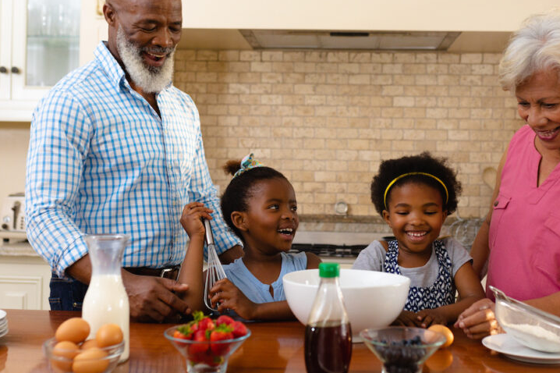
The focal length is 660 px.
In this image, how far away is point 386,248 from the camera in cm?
184

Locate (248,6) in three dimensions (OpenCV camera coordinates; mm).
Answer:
(-149, -854, 3124)

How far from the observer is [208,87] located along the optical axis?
3.77 m

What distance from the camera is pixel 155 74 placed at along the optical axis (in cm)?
176

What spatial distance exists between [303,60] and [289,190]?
2.04m

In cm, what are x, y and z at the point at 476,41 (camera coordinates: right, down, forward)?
(101, -74, 332)

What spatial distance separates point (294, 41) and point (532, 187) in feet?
6.86

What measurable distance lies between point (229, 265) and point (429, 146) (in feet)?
7.00

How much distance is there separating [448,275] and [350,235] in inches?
65.8

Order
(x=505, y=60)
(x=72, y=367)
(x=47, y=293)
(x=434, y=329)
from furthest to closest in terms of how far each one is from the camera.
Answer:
(x=47, y=293)
(x=505, y=60)
(x=434, y=329)
(x=72, y=367)

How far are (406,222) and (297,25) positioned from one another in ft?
5.34

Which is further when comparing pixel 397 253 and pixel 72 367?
pixel 397 253

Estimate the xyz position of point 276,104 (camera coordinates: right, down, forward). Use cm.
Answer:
(-2, -46, 375)

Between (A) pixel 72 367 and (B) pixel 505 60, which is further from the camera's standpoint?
(B) pixel 505 60

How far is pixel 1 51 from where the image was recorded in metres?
3.48

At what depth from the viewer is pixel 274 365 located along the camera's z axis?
3.80 feet

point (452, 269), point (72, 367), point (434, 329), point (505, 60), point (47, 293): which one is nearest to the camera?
point (72, 367)

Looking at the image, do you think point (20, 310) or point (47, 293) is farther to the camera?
point (47, 293)

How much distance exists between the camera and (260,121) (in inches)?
148

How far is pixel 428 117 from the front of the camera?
12.0 feet

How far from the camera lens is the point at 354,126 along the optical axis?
372 cm

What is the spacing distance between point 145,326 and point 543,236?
938mm

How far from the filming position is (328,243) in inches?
134
